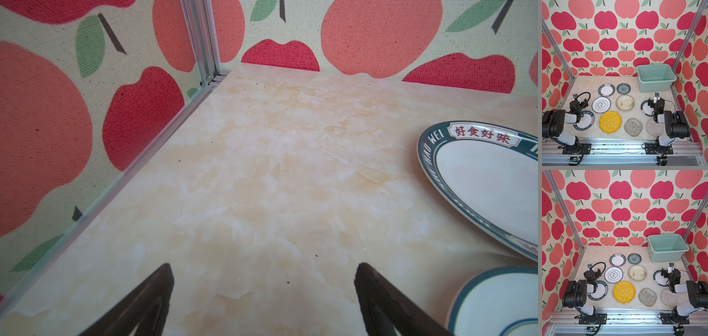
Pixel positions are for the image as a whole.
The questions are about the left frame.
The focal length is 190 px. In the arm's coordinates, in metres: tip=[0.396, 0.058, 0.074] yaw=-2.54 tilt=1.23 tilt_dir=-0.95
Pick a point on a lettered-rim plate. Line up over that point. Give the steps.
Lettered-rim plate: at (479, 179)
Going straight down, the gripper lands at: (266, 301)
Offset right in the picture: about 0.234 m
Offset up in the picture: about 0.100 m
Picture right, in the arm's axes = (cos(yaw), sin(yaw)) = (cos(-2.54), sin(-2.54)) = (-0.824, -0.566)
Picture up, in the arm's axes = (-sin(yaw), cos(yaw)) = (0.566, -0.824)
Move = offset right * picture right + offset up * picture up = 0.234 * (-0.824, -0.566) + 0.100 * (0.566, -0.824) = (-0.136, -0.215) m
Goal = tip + move = (0.396, 0.058) + (-0.136, -0.215) = (0.260, -0.157) m
Distance to move = sqrt((-0.136)^2 + (-0.215)^2) = 0.254 m
Already lined up (within 0.02 m)? 0.254 >= 0.02, so no
